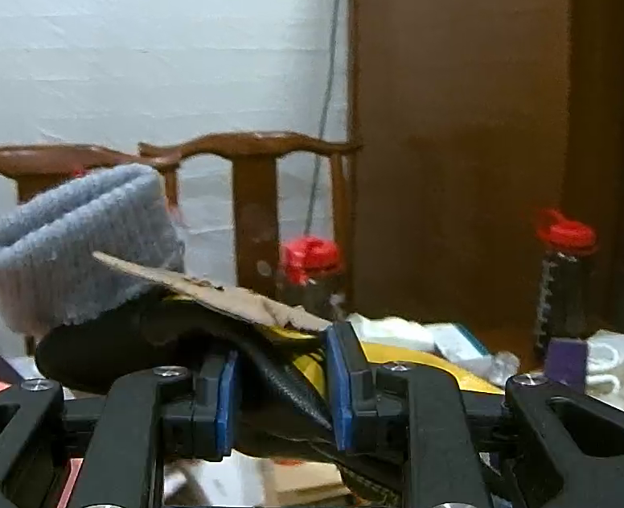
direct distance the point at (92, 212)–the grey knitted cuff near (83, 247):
1 centimetre
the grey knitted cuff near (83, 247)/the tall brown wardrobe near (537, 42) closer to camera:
the grey knitted cuff
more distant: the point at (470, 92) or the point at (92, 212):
the point at (470, 92)
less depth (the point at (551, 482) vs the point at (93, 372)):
the point at (551, 482)
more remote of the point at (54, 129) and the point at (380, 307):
the point at (380, 307)
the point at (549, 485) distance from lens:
7 centimetres
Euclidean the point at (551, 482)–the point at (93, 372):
13 centimetres
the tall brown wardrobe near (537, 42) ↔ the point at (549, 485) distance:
92 centimetres
